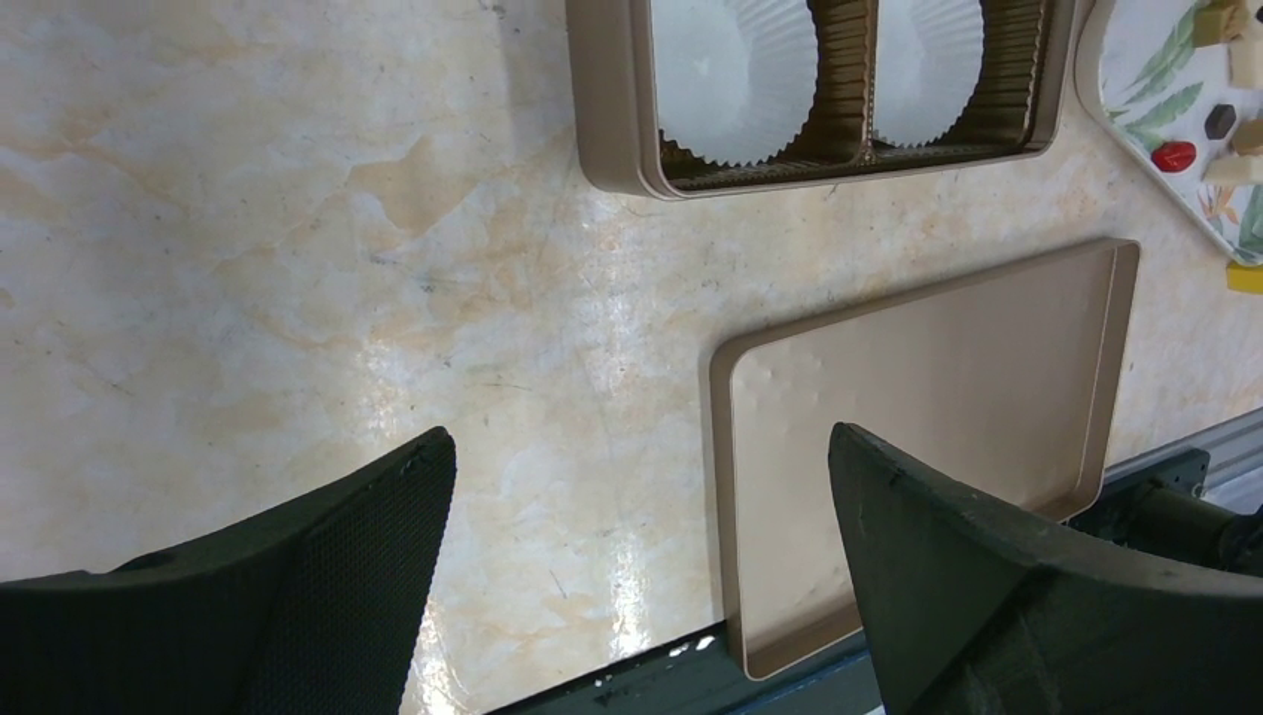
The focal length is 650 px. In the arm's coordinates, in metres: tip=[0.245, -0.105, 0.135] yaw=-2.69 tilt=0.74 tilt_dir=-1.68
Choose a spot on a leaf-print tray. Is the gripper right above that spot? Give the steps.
Leaf-print tray: pixel (1150, 82)
Where the gripper would land: (505, 334)
Error right in the picture ~ 0.394 m
Error up in the picture ~ 0.121 m
Picture right, in the arm's axes = (cos(yaw), sin(yaw)) = (cos(-2.69), sin(-2.69)) = (-0.900, -0.436)
Picture up, in the arm's axes = (-sin(yaw), cos(yaw)) = (0.436, -0.900)
Move = error right * picture right + error up * picture up = 0.394 * (-0.900, -0.436) + 0.121 * (0.436, -0.900) = (-0.302, -0.281) m
Target = tip + move = (0.245, -0.105) + (-0.302, -0.281) = (-0.057, -0.386) m
Length of the move = sqrt((-0.302)**2 + (-0.281)**2) = 0.413 m
Lined up (within 0.02 m)? 0.413 >= 0.02, so no
